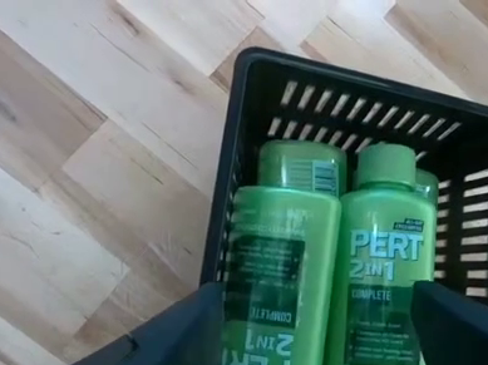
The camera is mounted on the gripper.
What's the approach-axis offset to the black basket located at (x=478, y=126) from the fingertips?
6.9 cm more.

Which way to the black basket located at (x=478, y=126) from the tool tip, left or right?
Right, that's it.

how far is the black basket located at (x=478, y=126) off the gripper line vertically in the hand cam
The black basket located at (x=478, y=126) is 3.6 cm up.

